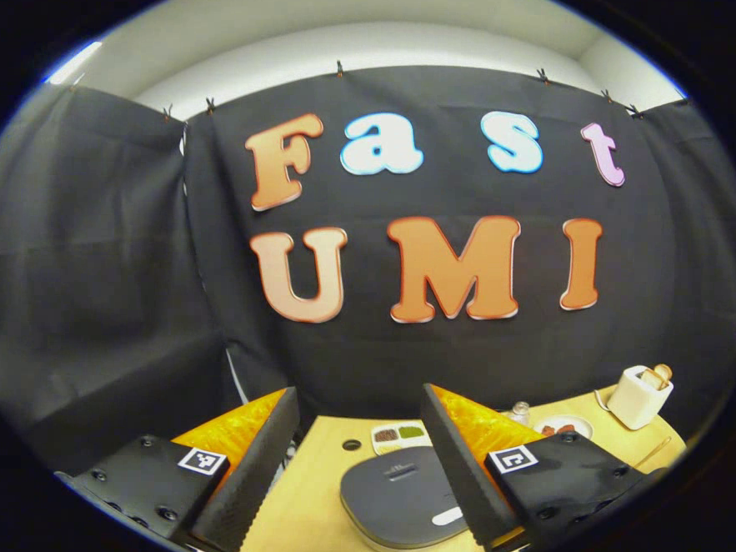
sensor-to-spot at pixel <312, 419> distance: 0.943 meters
the spot at pixel <499, 265> camera depth: 0.665 meters
Distance (the small divided dish @ <400, 434>, the spot at pixel <177, 283>): 0.872 meters
bottle (x, y): <519, 412>
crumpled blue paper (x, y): no crumpled blue paper visible
